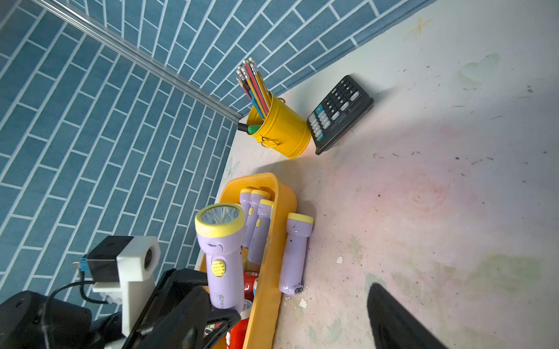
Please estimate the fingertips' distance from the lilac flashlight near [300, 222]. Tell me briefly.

0.235 m away.

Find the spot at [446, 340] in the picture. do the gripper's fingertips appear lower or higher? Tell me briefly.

In the picture, the gripper's fingertips appear higher than the spot at [446, 340].

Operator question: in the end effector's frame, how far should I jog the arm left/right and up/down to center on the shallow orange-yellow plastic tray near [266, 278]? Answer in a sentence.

It's 0.026 m left and 0.182 m down.

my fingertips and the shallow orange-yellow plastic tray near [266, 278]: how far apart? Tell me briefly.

0.240 m from the fingertips.

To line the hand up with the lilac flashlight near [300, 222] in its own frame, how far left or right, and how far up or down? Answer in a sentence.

The gripper should go 0.028 m right and 0.116 m down.

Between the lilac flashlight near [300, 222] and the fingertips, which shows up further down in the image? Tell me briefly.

The fingertips are further down in the image.

